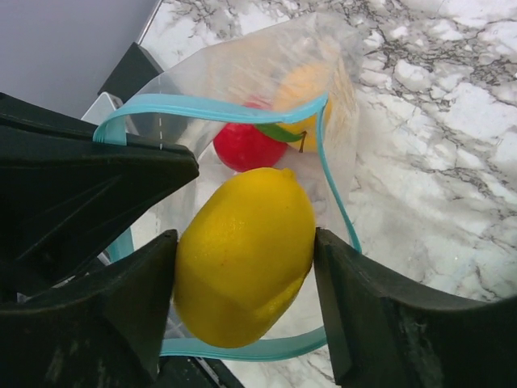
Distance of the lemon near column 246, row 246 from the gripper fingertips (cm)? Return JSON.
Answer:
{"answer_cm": 3.2}
